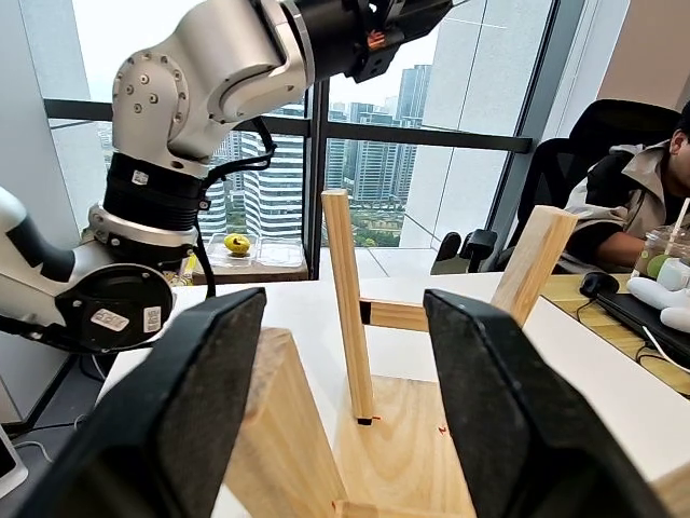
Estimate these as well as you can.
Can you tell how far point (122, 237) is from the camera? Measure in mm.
Roughly 238 millimeters.
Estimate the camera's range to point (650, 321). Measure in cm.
The depth is 54.0 centimeters.
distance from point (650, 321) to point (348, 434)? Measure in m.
Close to 0.553 meters.
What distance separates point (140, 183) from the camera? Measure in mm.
Depth: 228 millimeters.
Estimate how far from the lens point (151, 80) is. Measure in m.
The camera is 0.199 meters from point (151, 80).
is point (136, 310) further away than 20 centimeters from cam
Yes.
